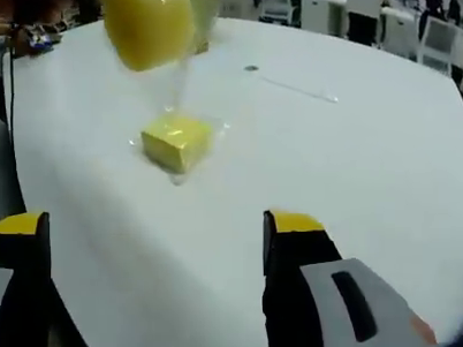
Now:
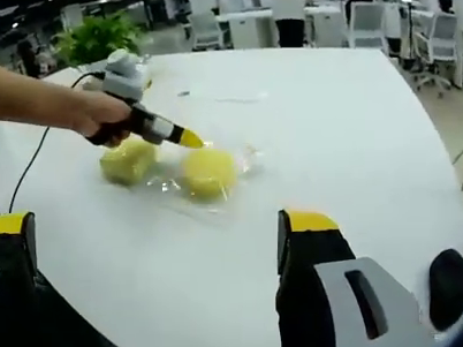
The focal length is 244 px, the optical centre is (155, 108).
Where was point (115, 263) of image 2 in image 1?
[128, 272]
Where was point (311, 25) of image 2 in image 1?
[382, 26]
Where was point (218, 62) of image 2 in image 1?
[284, 40]
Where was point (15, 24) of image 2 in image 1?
out of view
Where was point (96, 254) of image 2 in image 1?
[108, 252]
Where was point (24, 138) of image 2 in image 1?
[64, 83]
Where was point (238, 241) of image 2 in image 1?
hidden
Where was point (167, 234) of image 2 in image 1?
[199, 251]
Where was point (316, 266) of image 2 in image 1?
on the gripper
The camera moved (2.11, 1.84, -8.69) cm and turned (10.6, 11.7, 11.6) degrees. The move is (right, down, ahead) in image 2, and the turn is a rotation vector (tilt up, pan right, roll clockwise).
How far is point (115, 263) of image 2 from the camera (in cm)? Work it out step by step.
In image 1: (128, 272)
Lens distortion: too large to triangulate
Depth ≈ 25.7 cm
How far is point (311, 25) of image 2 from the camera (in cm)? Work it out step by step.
In image 1: (382, 26)
Lens distortion: too large to triangulate
Depth ≈ 239.6 cm
